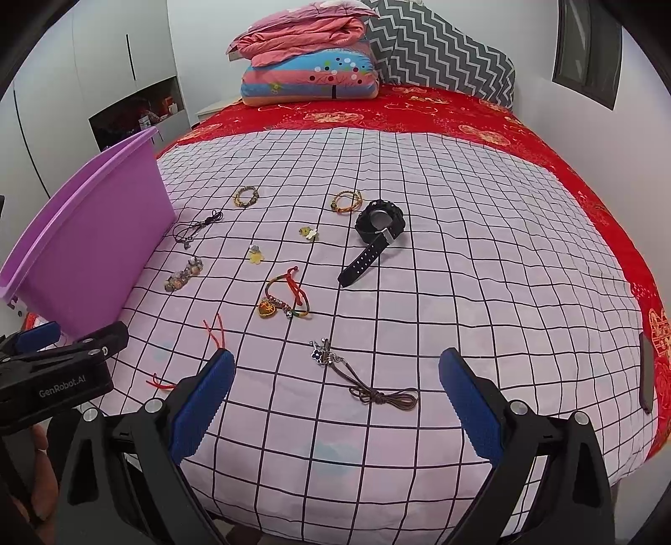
Work out which of the spot at (x=377, y=266) and the spot at (x=524, y=169) is closer to the camera. -> the spot at (x=377, y=266)
Which is the more distant of the spot at (x=206, y=288) and the spot at (x=427, y=494)? -> the spot at (x=206, y=288)
Where along the depth axis is the spot at (x=279, y=407), counting from the camera, in m? -> 0.221 m
Let me know whether the spot at (x=305, y=455) is farther from the camera than 0.31 m. Answer yes or no. -> no
